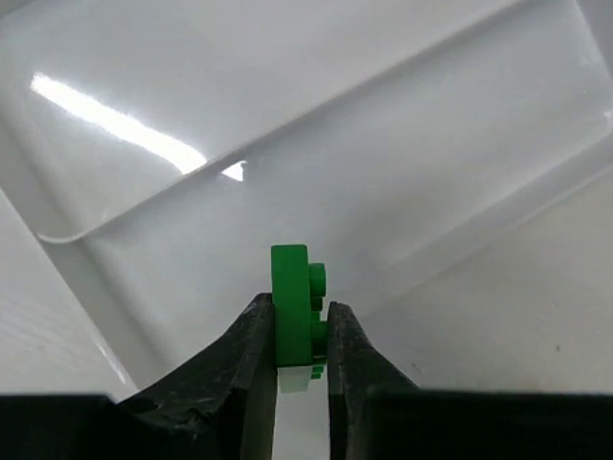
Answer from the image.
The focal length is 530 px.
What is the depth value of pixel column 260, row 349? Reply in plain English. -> The distance between the lens and pixel column 260, row 349 is 10.5 centimetres.
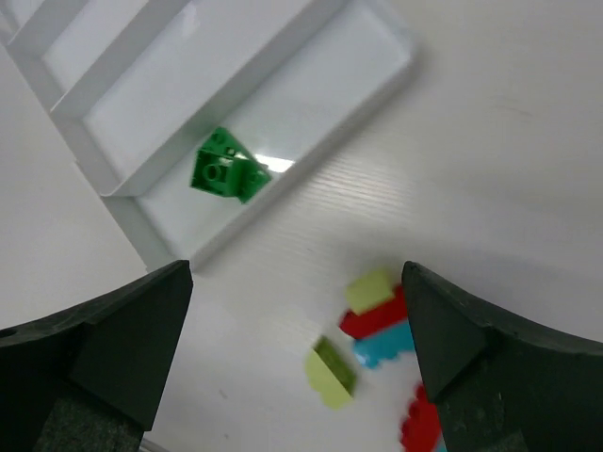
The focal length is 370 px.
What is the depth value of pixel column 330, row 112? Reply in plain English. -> The distance between the lens and pixel column 330, row 112 is 29.1 centimetres.
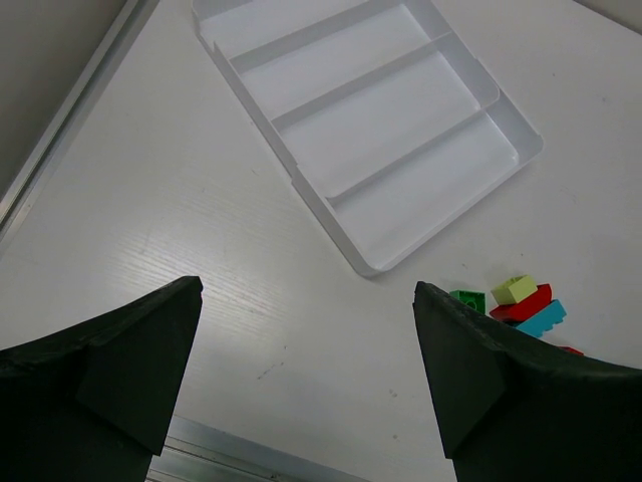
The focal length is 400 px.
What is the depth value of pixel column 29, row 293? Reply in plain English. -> The distance between the lens and pixel column 29, row 293 is 35.0 centimetres.
